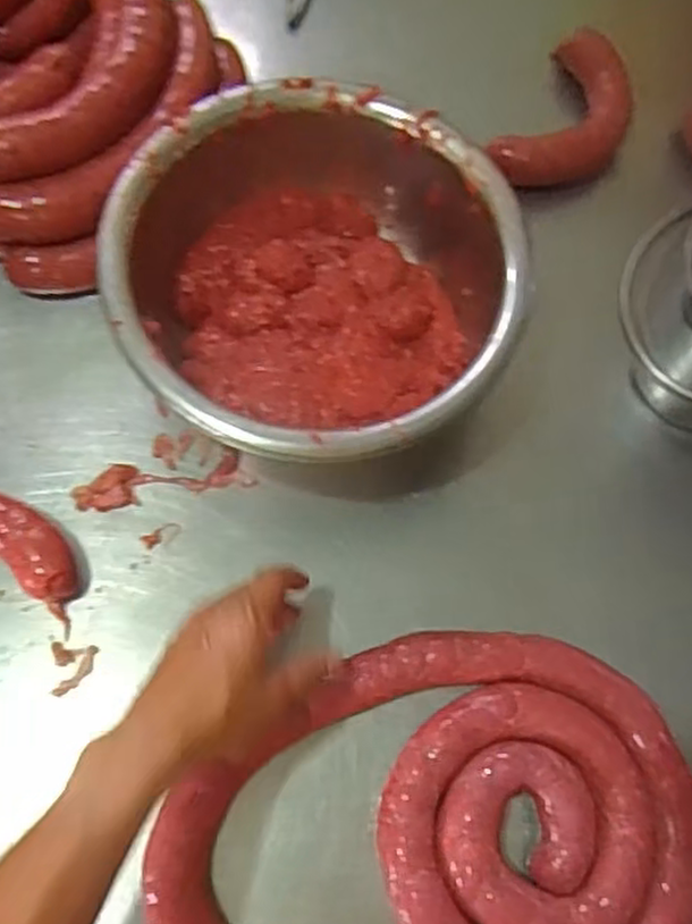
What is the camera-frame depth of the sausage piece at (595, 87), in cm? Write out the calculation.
Edge pixels: (616, 49), (515, 189)
Actual span across the view ≈ 14.9 cm
Span in pixels = √((616 - 515)² + (189 - 49)²) = 173 px
Focal length ≈ 800 px
Depth = focal length · actual span / span in pixels = 800 · 14.9 / 173 = 68.9 cm
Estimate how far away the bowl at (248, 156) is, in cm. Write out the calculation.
Edge pixels: (96, 270), (531, 270)
Actual span across the view ≈ 32.2 cm
Span in pixels = 531 - 96 = 435 px
Depth = focal length · actual span / span in pixels = 800 · 32.2 / 435 = 59.2 cm
